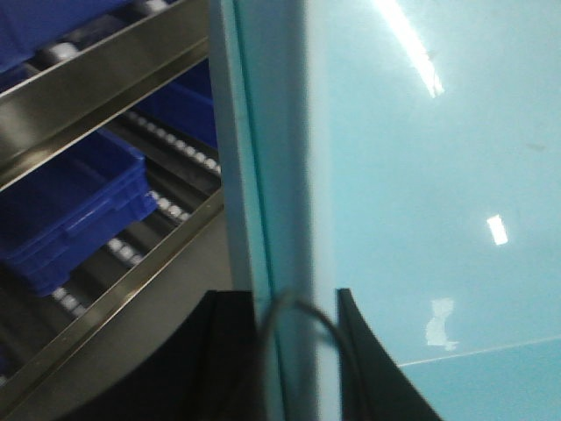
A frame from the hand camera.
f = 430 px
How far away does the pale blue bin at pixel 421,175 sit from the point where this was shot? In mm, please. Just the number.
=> 180
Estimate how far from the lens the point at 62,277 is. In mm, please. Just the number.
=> 861
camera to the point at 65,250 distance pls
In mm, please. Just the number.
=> 813
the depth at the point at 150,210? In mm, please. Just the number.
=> 913
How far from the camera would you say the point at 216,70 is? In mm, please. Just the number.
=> 140
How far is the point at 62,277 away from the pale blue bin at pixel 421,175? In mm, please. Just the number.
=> 848
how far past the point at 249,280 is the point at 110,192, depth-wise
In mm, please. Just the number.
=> 711
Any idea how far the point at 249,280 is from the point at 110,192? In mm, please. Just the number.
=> 770
